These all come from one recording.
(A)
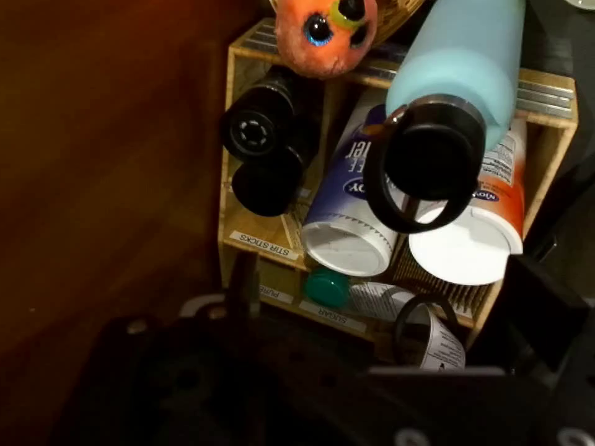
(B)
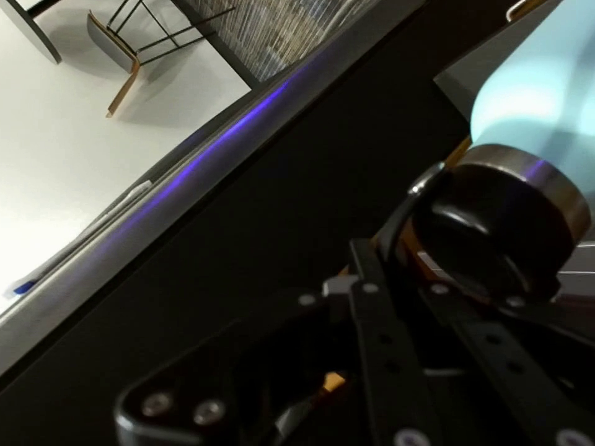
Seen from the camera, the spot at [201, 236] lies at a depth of 70 cm.
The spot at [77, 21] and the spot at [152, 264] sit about 269 cm from each other.
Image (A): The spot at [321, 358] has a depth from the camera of 9 cm.
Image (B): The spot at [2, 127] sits 255 cm from the camera.
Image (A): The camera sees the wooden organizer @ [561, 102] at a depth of 37 cm.
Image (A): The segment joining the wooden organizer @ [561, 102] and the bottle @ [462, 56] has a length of 17 cm.
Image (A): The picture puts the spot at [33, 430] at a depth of 32 cm.
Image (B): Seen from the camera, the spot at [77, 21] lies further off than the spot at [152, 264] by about 209 cm.
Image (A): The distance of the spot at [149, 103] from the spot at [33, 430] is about 25 cm.
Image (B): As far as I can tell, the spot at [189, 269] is 69 cm from the camera.
